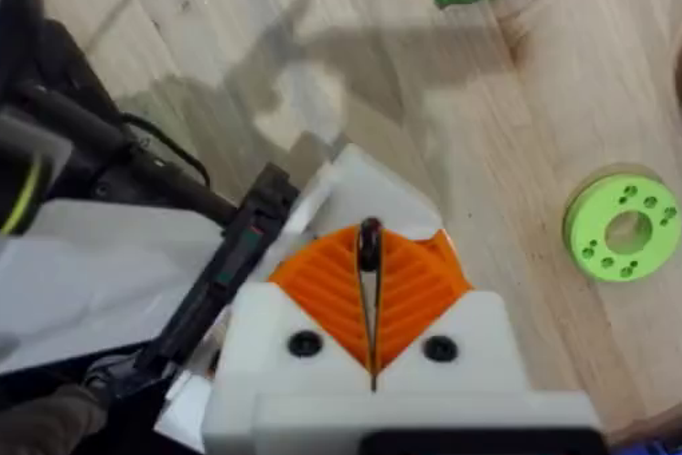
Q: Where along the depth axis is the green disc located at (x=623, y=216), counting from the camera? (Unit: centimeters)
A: 40.2 centimeters, roughly.
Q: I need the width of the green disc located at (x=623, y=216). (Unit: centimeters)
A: Somewhere near 8.7 centimeters.
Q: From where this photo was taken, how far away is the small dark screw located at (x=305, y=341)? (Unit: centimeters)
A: Somewhere near 14.6 centimeters.
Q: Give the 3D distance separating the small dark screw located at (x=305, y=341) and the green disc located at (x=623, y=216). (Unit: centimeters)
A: I get 34.9 centimeters.
